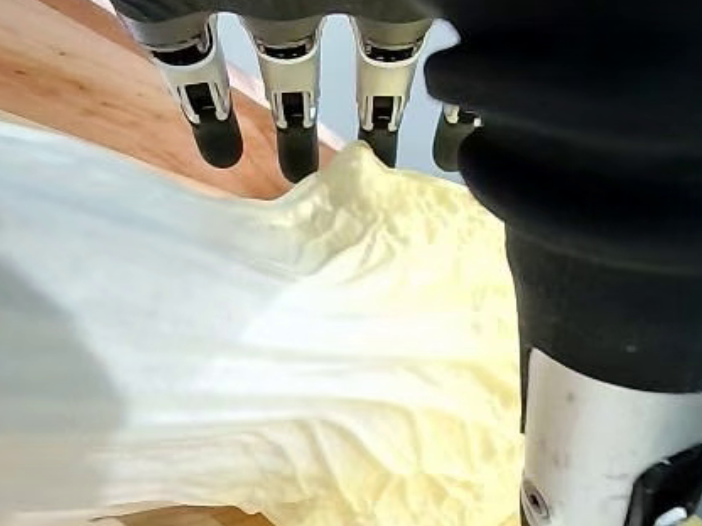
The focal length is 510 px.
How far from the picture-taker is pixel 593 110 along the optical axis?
50 mm

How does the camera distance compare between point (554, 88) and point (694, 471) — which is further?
point (694, 471)

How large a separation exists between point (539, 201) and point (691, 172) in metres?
0.015

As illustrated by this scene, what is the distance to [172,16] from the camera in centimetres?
10.3

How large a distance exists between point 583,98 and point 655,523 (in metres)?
0.070

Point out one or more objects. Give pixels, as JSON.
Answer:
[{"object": "cabbage", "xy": [134, 386]}]

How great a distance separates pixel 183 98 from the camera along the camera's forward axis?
0.154 m

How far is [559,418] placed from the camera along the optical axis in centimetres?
7.7

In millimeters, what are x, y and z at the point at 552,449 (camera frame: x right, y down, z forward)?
(32, 30, 80)

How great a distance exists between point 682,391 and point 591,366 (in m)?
0.011

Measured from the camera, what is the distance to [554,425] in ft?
0.255

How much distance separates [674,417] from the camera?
0.068 meters

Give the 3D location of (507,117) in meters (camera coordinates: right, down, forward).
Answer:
(0.017, -0.016, 0.057)

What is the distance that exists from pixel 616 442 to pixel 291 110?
5.49 inches

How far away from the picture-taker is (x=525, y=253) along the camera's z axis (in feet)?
0.225

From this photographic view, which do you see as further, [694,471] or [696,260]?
[694,471]

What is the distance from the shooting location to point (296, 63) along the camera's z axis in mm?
163
